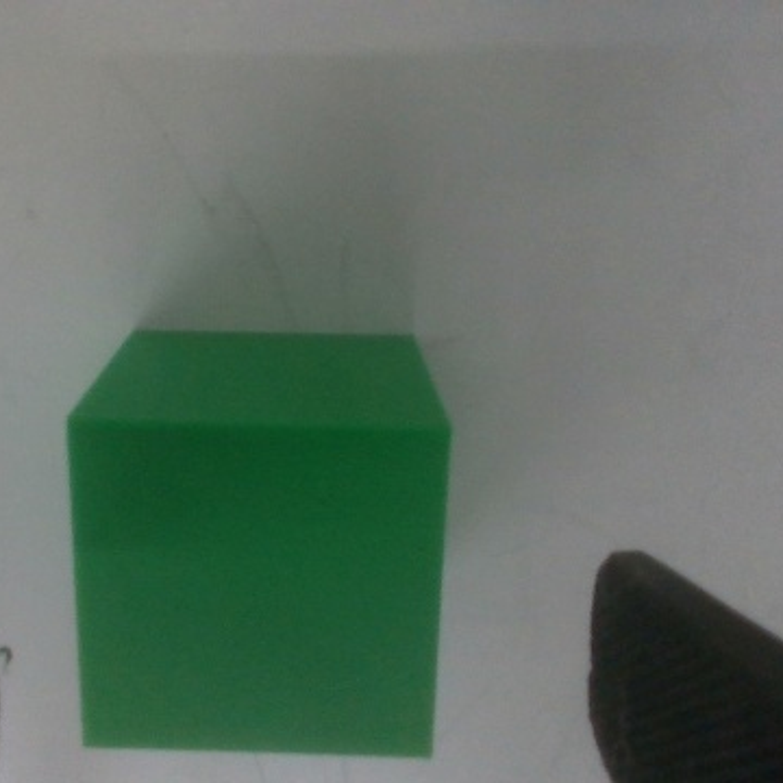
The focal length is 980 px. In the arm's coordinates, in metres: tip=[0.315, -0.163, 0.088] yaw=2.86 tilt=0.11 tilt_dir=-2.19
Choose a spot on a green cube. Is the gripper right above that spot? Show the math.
Green cube: pixel (259, 540)
Spot straight below the gripper: (297, 615)
Error right in the image ≈ -0.005 m
Error up in the image ≈ 0.010 m
Image right, in the arm's axes = (cos(yaw), sin(yaw)) = (cos(2.86), sin(2.86)) = (-0.961, 0.278)
Image up, in the arm's axes = (-sin(yaw), cos(yaw)) = (-0.278, -0.961)
Move = error right · image right + error up · image up = -0.005 · (-0.961, 0.278) + 0.010 · (-0.278, -0.961) = (0.002, -0.011) m
Goal = tip + move = (0.315, -0.163) + (0.002, -0.011) = (0.317, -0.174) m
Length of the move = √(0.002² + (-0.011)²) = 0.011 m
Lined up (within 0.02 m)? 0.011 < 0.02, so yes
